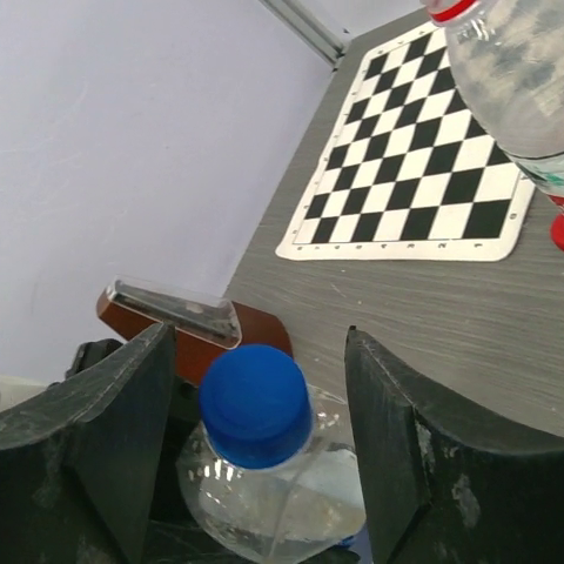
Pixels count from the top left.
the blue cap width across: 2.9 centimetres.
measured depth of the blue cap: 13.4 centimetres.
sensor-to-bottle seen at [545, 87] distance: 22.2 centimetres.
